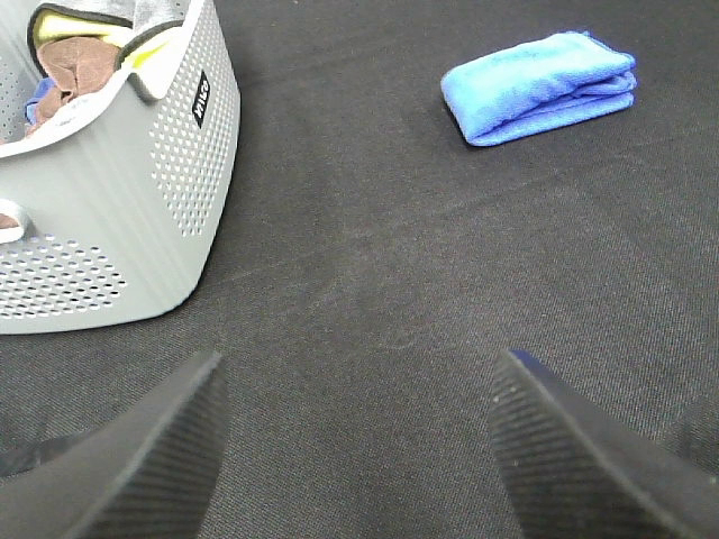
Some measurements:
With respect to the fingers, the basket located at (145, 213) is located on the left.
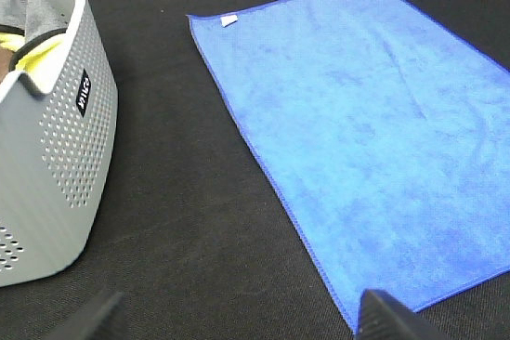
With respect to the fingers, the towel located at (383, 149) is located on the right.
